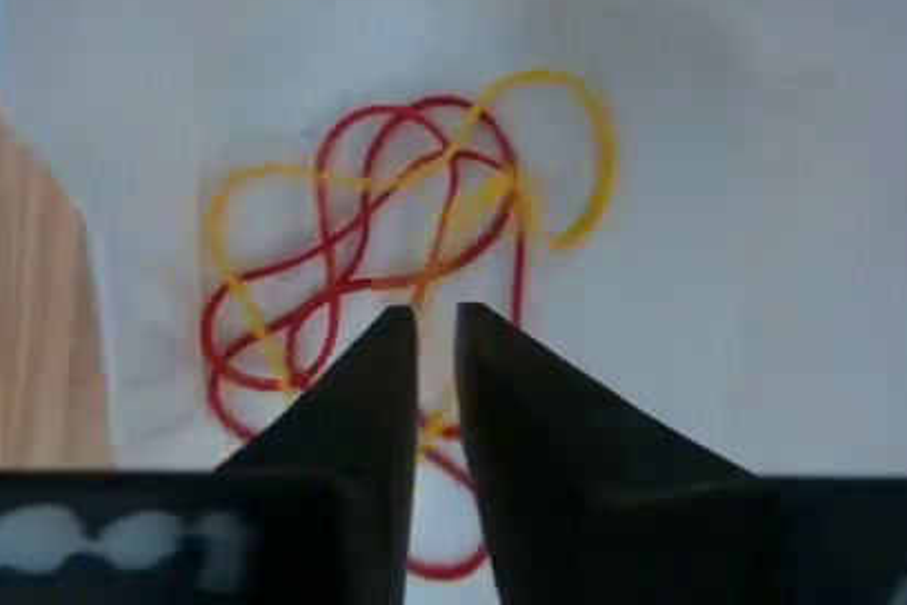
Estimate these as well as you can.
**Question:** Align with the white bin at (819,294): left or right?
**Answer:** right

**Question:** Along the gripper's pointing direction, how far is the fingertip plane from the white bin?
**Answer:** 2.1 inches

